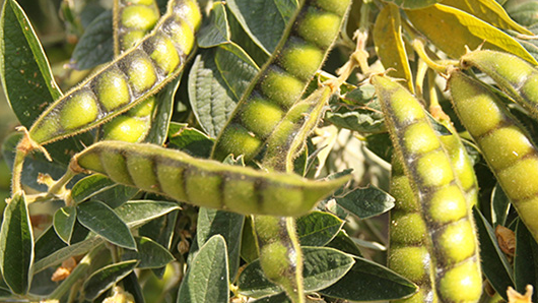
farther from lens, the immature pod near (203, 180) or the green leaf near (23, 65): The green leaf.
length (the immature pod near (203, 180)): 6.3 cm.
